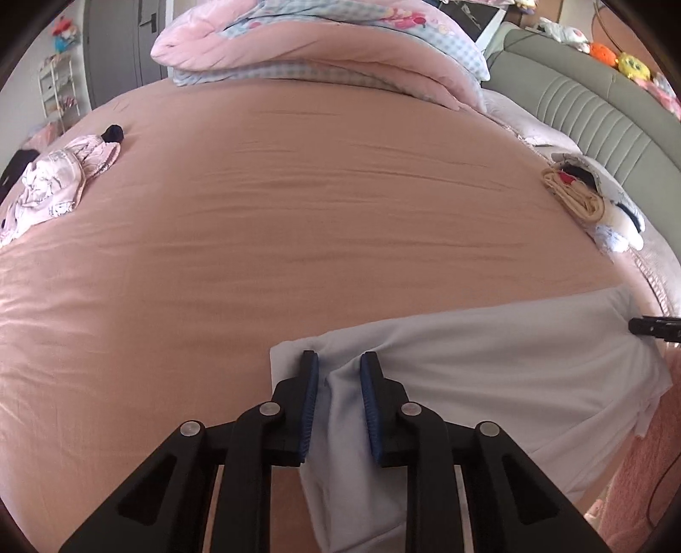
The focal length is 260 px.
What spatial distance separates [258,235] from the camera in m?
0.167

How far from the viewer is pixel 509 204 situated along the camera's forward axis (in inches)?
9.97

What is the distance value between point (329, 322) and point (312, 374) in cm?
4.4

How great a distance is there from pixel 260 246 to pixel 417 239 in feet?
0.368

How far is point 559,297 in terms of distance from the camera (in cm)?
17.3

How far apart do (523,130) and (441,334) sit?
2.791 feet

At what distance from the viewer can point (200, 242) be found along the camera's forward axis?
158 mm

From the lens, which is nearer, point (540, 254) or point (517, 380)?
point (517, 380)

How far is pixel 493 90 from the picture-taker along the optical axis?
0.838 meters

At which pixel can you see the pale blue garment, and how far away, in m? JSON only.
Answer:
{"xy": [489, 361], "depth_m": 0.127}

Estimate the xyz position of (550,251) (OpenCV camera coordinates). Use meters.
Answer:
(0.235, -0.043, 0.214)

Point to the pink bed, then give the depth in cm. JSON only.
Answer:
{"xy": [298, 212], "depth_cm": 18.6}

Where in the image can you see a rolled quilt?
(319, 47)

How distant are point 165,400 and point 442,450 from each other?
119 mm

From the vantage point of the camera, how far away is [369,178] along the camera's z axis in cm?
22.8

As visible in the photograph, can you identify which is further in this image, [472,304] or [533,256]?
[533,256]

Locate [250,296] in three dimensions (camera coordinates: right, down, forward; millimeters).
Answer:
(-48, 3, 139)

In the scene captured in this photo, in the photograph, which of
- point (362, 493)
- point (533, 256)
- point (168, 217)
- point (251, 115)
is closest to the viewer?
point (362, 493)

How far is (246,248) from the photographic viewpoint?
15.9 centimetres

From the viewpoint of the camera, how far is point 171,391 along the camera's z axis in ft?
0.333
